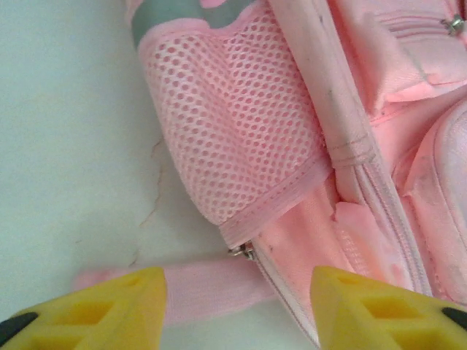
Image-space vertical direction of the large pink fabric backpack near 311,114 relative to the thin pink backpack strap near 205,289: up or down? Up.
To place the large pink fabric backpack near 311,114 at the thin pink backpack strap near 205,289, which direction across the image would it travel, left or right? Left.
